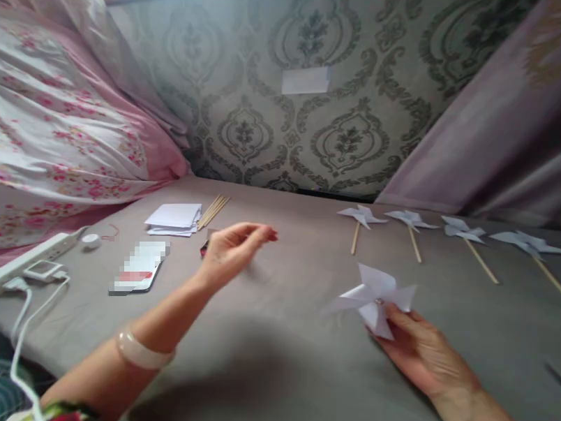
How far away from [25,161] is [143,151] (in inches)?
10.57

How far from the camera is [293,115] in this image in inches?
27.92

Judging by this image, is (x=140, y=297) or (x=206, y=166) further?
(x=206, y=166)

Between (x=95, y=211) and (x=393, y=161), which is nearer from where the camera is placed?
(x=95, y=211)

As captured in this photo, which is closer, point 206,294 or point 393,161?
point 206,294

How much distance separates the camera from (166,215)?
541 mm

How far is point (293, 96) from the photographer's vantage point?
67.0 centimetres

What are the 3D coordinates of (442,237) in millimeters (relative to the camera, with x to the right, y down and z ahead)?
(371, 82, 611)

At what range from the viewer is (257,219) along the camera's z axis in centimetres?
58.9

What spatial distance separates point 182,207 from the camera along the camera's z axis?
58.5cm

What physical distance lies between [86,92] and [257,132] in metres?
0.512

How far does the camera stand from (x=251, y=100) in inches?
27.63

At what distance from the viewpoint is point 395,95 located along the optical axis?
25.00 inches

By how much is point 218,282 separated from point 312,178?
2.280ft

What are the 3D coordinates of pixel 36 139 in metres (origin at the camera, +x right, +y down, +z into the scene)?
(-0.564, -0.217, 0.419)

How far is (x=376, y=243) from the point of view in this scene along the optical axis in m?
0.560

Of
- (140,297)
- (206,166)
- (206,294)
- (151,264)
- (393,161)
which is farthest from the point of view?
(206,166)

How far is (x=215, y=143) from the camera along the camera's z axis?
0.843 m

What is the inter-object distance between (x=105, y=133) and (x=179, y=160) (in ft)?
0.893

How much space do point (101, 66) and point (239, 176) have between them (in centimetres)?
61.3

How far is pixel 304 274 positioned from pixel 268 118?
639 millimetres

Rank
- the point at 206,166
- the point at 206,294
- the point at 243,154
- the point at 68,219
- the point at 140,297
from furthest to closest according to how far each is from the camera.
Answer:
the point at 206,166, the point at 243,154, the point at 68,219, the point at 140,297, the point at 206,294

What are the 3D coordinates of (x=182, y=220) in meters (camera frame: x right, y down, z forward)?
(-0.252, 0.033, 0.534)
